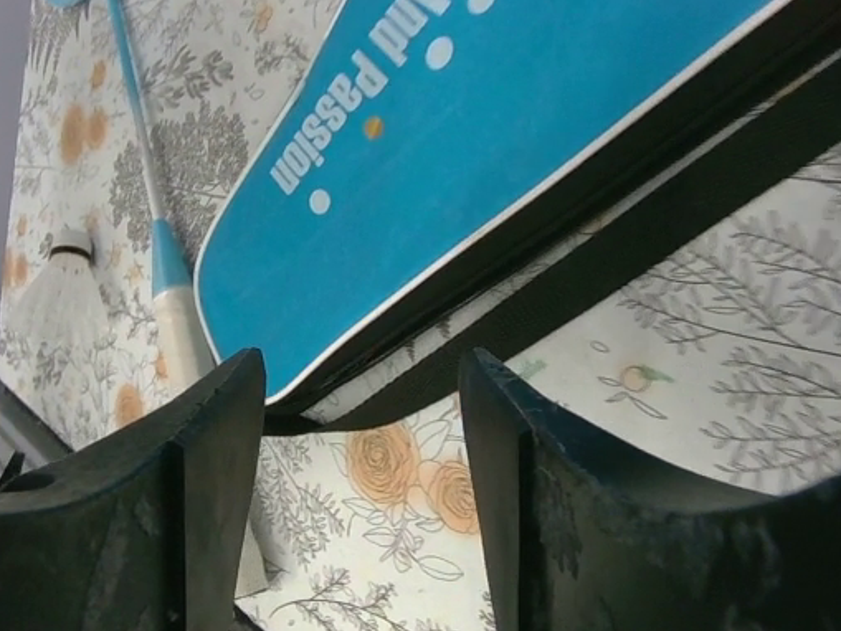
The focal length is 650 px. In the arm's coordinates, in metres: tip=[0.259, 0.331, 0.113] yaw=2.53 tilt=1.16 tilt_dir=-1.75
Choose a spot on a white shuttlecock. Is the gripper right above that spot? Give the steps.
White shuttlecock: at (58, 311)
Where the gripper would land: (560, 363)
Offset right in the picture ≈ -0.409 m
Offset up in the picture ≈ 0.040 m
Picture right, in the arm's axes = (cos(yaw), sin(yaw)) = (cos(2.53), sin(2.53)) = (-0.819, 0.574)
Picture up, in the arm's axes = (-sin(yaw), cos(yaw)) = (-0.574, -0.819)
Move = offset right · picture right + offset up · picture up = -0.409 · (-0.819, 0.574) + 0.040 · (-0.574, -0.819) = (0.312, -0.268) m
New position = tip + move = (0.259, 0.331) + (0.312, -0.268) = (0.571, 0.063) m
Distance to move = √(0.312² + (-0.268)²) = 0.411 m
Lined up (within 0.02 m)? 0.411 ≥ 0.02, so no
